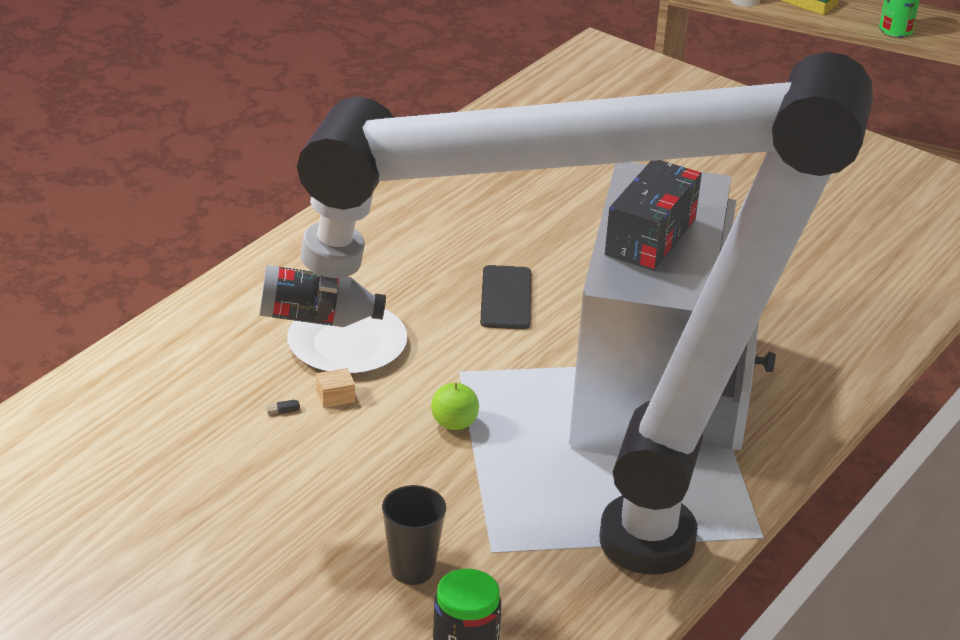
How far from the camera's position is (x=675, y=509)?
216.6cm

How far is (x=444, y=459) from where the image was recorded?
7.677 feet

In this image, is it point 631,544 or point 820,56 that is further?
point 631,544

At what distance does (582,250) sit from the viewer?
8.964 feet

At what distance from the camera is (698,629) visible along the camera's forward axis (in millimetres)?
3150

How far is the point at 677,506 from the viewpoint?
2.17 metres

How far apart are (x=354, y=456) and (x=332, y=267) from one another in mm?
348

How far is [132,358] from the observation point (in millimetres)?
2480

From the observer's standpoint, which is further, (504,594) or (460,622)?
(504,594)

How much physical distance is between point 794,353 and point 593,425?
1.222ft

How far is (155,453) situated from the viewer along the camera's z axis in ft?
7.63

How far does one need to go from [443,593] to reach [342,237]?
0.41 m

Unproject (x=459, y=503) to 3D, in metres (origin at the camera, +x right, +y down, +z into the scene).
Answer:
(-0.025, 0.227, 2.275)

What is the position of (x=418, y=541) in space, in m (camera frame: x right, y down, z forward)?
(-0.070, 0.253, 2.105)

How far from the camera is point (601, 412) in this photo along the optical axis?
7.614ft

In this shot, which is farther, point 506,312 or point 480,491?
point 506,312

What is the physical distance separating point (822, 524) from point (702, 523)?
1176mm
